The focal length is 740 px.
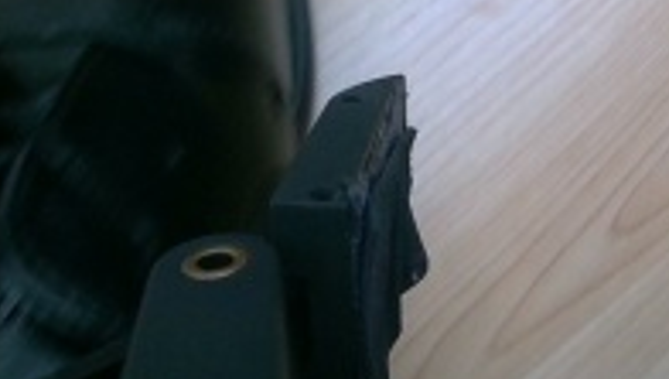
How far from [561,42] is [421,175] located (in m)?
0.062

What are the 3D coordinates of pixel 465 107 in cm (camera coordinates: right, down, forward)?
(4.0, -2.5, 22.0)

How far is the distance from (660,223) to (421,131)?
0.077 m

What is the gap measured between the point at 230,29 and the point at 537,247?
0.340ft

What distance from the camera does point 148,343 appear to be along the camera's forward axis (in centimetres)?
6.7

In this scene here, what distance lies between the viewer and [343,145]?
0.087m

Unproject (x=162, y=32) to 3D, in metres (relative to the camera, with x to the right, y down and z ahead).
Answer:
(-0.037, -0.035, 0.172)

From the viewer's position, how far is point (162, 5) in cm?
17.6

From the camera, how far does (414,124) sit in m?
0.219

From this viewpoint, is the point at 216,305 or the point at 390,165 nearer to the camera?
the point at 216,305

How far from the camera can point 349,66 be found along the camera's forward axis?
22.3 centimetres

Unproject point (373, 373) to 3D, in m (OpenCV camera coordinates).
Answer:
(0.005, 0.020, 0.083)

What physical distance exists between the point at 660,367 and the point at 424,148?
9.3 cm

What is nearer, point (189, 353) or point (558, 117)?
point (189, 353)

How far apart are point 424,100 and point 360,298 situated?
149mm

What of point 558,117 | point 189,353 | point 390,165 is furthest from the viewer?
point 558,117

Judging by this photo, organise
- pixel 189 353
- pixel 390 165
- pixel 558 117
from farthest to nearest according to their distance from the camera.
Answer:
pixel 558 117
pixel 390 165
pixel 189 353

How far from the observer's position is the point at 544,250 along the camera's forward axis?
211mm

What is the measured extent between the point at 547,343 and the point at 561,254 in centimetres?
2.5

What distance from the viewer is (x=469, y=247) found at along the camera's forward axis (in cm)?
21.2

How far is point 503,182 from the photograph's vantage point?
21.5 cm

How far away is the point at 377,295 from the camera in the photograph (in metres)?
0.085
